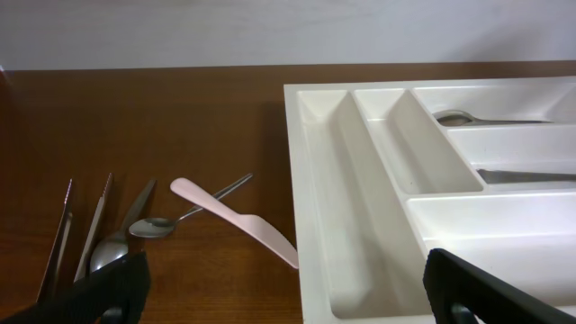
### What is the depth gap between the gripper fingertips and the metal spoon @ (150, 228), along the approach direction only?
About 15 cm, forward only.

### how far do I still have to push forward to be even with the tray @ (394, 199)
15 cm.

### How far do I shift left or right to line up with the metal spoon @ (150, 228)?
I'd say 13 cm to the left.

### Does the end effector have to travel left to line up with the tray?
No.

